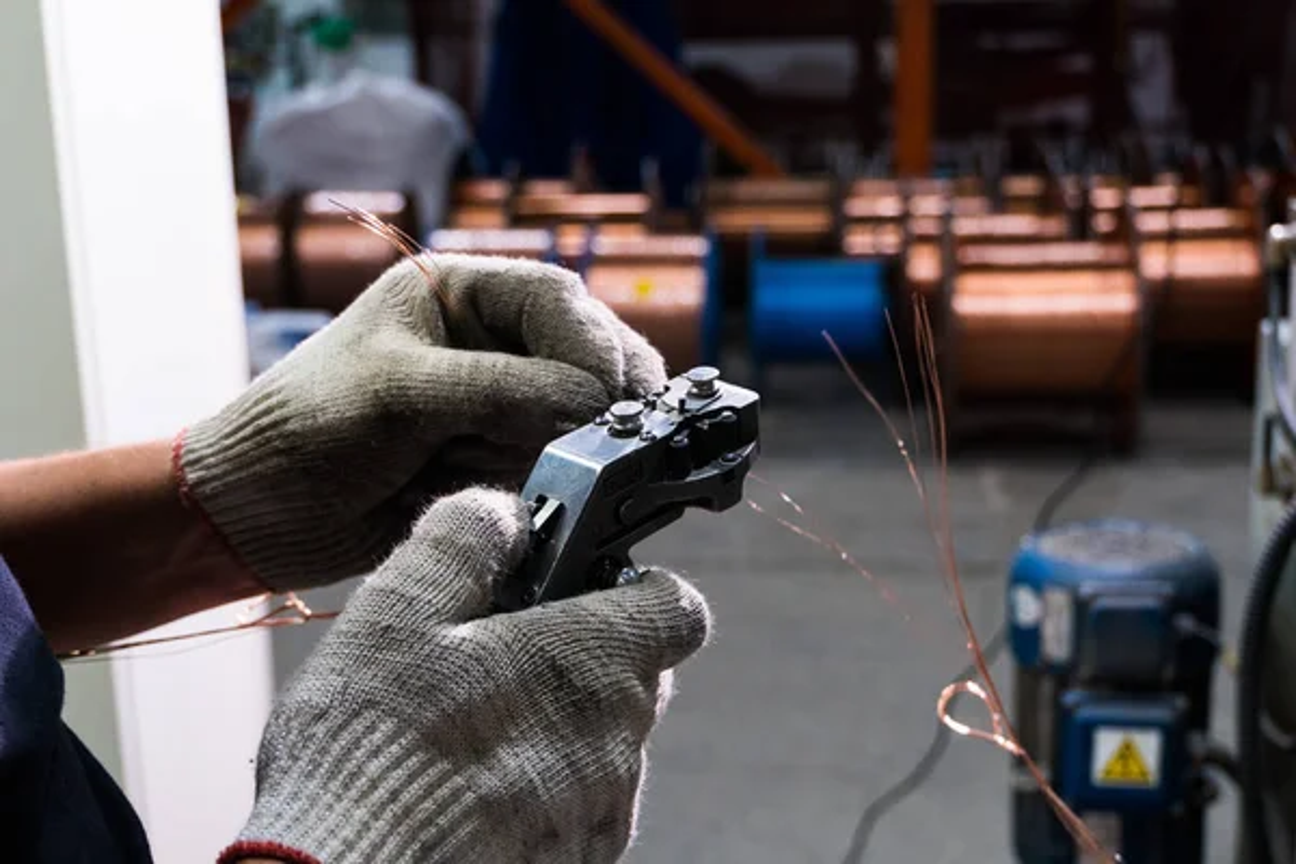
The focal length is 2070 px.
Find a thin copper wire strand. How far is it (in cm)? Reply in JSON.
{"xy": [966, 621], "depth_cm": 81.4}
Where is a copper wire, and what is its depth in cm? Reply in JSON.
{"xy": [245, 625], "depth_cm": 87.8}
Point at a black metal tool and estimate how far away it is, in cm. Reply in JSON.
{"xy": [631, 484], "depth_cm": 72.0}
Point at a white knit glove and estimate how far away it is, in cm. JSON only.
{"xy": [405, 411], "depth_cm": 78.5}
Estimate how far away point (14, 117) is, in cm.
89.2
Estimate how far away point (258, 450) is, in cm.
80.9
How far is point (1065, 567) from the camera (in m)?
1.242
